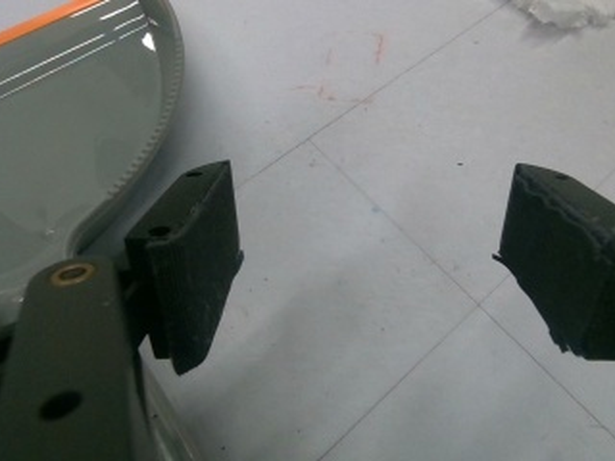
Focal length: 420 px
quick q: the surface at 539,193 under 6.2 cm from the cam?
Nope.

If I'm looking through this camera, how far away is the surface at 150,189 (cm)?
I'd say 17 cm.

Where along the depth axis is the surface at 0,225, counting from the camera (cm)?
The depth is 17 cm.

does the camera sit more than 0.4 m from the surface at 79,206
Nope.

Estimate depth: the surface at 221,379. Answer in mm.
Somewhere near 134 mm.

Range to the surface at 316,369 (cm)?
Approximately 13 cm.

